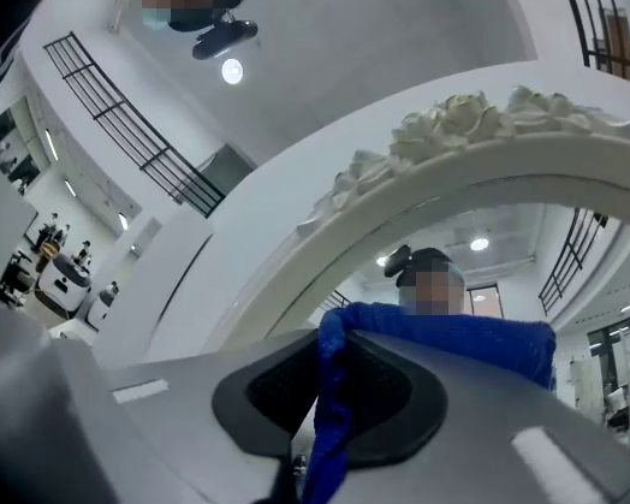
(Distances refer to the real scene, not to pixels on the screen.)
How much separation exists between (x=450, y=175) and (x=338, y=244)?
0.117 m

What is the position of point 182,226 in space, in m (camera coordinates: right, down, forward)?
(-0.874, -0.150, 1.061)

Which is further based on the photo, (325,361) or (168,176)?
(168,176)

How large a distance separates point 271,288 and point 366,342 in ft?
0.364

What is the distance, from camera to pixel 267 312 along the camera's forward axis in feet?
0.581

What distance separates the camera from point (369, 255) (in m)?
0.179

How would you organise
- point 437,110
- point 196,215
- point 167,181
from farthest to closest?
point 167,181
point 196,215
point 437,110

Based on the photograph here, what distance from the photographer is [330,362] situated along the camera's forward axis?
93mm

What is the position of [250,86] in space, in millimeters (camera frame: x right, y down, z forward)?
(-1488, -3545, 2969)

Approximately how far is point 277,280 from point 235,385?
126 mm

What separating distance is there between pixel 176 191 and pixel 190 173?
547mm

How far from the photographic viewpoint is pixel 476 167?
4.07 inches

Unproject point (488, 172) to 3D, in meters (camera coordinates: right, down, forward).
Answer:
(0.137, -0.061, 0.099)

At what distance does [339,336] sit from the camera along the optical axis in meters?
0.099

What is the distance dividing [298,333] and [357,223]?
107 millimetres

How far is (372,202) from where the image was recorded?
154 millimetres

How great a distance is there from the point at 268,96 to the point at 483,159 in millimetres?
4658

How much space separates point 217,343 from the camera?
6.72 inches

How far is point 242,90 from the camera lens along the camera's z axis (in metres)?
3.075

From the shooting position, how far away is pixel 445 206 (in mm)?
136

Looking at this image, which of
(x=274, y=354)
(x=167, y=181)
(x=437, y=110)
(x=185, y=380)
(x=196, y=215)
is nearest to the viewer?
(x=185, y=380)

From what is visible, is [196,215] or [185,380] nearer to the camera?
[185,380]

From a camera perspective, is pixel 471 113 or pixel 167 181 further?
pixel 167 181
